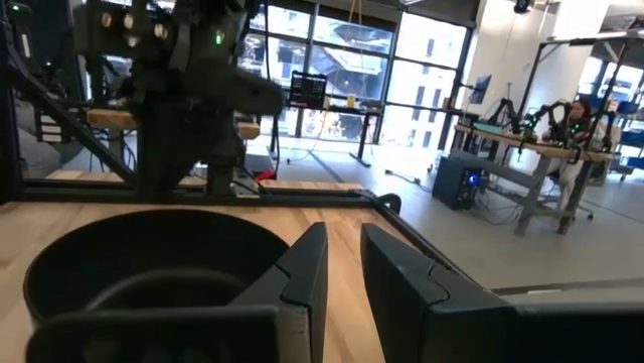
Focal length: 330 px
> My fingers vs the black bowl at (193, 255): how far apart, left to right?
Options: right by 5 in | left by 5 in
left by 5 in
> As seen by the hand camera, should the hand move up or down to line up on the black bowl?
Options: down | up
down
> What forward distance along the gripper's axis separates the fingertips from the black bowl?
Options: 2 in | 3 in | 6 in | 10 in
6 in
